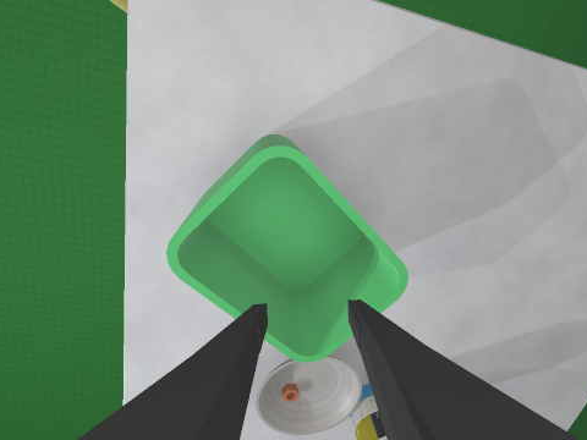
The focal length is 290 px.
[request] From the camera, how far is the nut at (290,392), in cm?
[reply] It's roughly 32.0 centimeters from the lens.
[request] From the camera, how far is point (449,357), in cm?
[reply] It's roughly 33.2 centimeters from the lens.
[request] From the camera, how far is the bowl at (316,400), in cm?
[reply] It's roughly 32.8 centimeters from the lens.
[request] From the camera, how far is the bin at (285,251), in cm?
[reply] It's roughly 26.1 centimeters from the lens.
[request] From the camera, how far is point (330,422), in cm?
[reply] It's roughly 31.9 centimeters from the lens.
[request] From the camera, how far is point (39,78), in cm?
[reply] It's roughly 83.0 centimeters from the lens.
